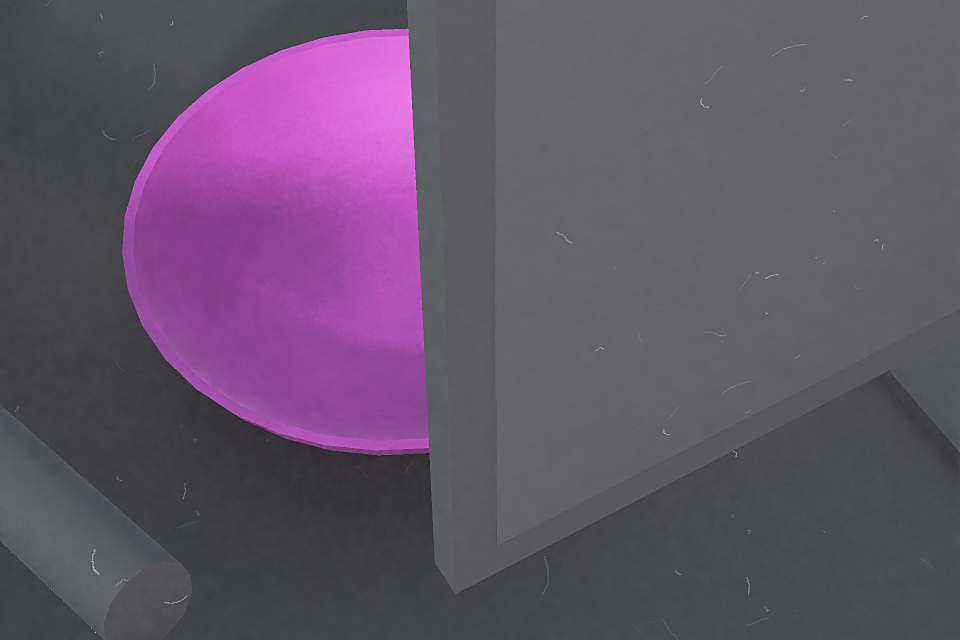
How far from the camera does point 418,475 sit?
1.902 feet

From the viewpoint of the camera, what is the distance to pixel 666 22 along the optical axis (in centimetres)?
30.3

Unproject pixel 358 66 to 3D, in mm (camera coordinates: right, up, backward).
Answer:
(-37, 77, -630)

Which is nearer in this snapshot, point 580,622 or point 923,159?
point 923,159

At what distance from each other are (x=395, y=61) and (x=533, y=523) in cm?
26.5

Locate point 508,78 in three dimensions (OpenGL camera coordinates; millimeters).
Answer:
(4, 34, -292)

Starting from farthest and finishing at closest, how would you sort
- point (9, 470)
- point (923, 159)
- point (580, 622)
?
point (580, 622) → point (9, 470) → point (923, 159)

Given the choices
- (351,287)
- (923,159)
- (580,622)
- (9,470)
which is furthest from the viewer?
(351,287)

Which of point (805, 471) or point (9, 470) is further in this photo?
point (805, 471)

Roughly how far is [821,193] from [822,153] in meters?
0.011

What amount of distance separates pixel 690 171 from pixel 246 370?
27.4 cm

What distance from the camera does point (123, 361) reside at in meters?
0.604

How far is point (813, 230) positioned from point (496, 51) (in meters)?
0.103

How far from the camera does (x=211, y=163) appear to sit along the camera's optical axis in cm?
61.5

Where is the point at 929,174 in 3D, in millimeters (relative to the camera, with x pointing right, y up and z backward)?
(81, 26, -377)

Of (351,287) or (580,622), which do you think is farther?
(351,287)

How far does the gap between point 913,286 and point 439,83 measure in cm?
15.3

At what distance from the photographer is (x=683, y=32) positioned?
307mm

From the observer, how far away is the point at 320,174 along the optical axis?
0.632 meters

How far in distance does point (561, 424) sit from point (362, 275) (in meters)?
0.252

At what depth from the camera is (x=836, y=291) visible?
1.283ft

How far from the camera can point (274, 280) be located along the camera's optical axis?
0.616 metres

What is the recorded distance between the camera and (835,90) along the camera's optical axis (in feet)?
1.116
